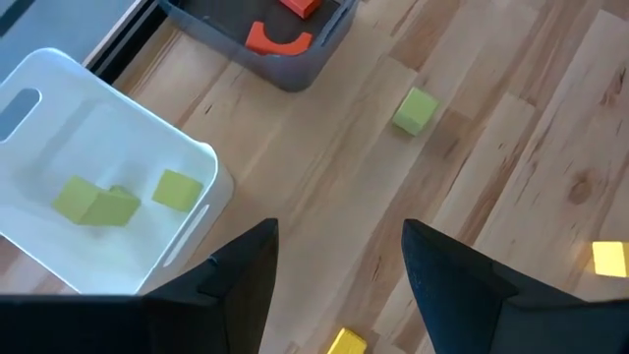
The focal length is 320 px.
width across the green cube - 0.031m
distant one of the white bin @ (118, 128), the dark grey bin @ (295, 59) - the white bin
